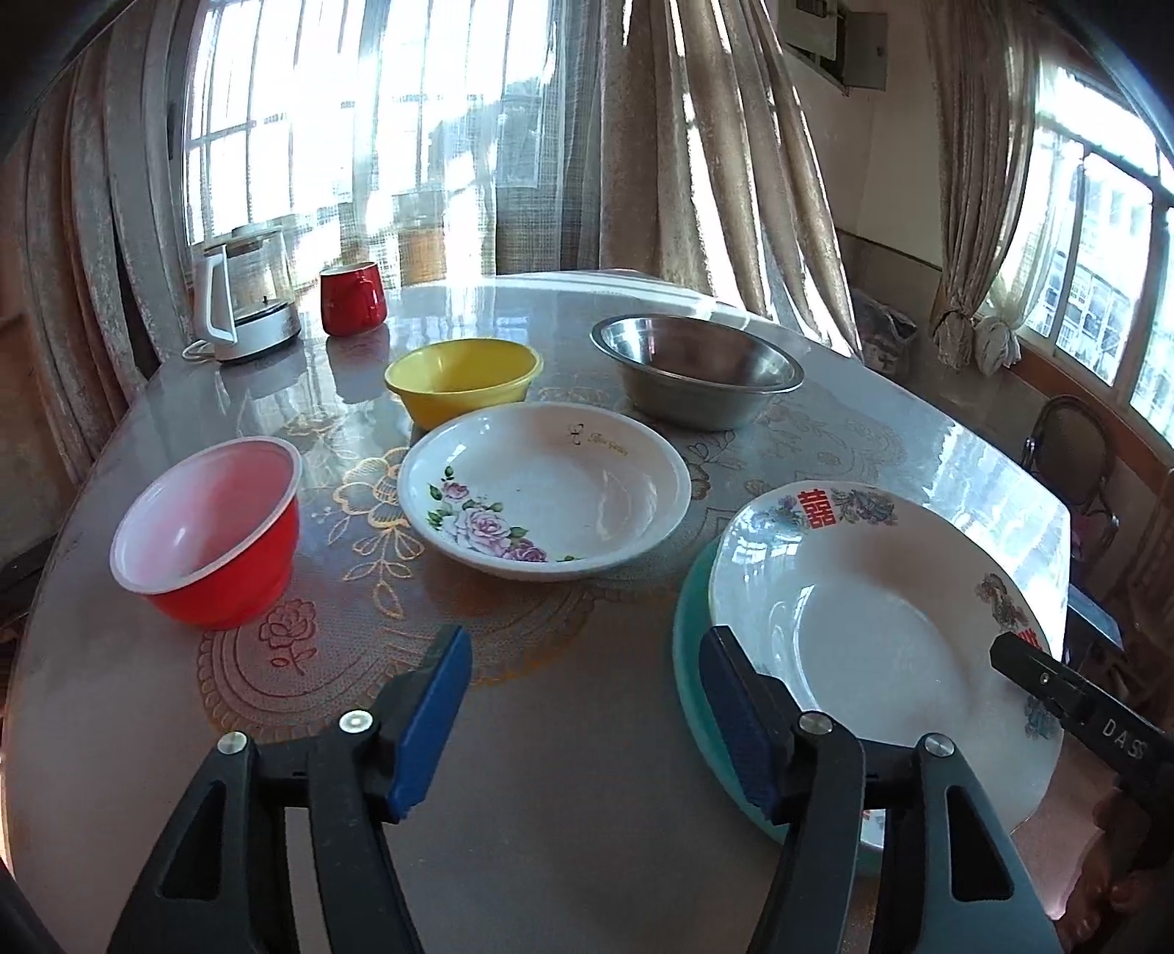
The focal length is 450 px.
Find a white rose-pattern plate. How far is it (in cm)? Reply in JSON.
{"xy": [523, 492], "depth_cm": 25.2}
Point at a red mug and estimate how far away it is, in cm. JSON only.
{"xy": [352, 289], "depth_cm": 44.5}
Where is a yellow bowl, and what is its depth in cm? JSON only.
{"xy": [430, 376], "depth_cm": 33.1}
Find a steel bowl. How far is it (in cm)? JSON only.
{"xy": [723, 392], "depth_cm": 28.1}
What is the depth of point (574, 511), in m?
0.25
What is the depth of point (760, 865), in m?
0.11
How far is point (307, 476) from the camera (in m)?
0.26
